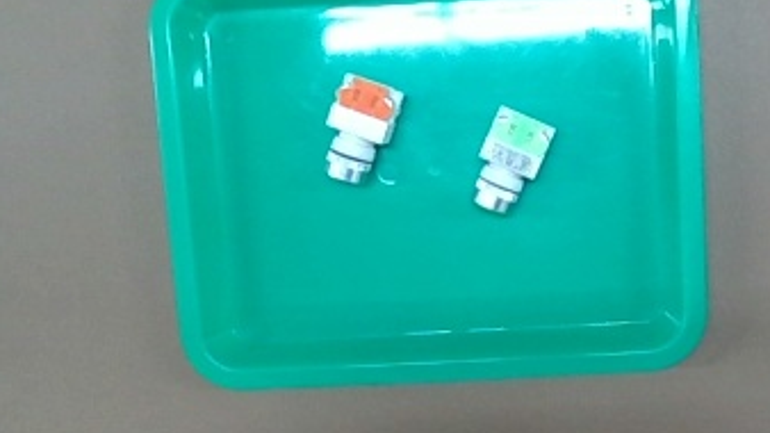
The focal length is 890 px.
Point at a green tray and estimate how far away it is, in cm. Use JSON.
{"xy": [436, 342], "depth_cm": 57.3}
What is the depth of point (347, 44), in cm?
56.0
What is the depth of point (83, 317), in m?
0.589
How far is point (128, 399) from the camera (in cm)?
59.5
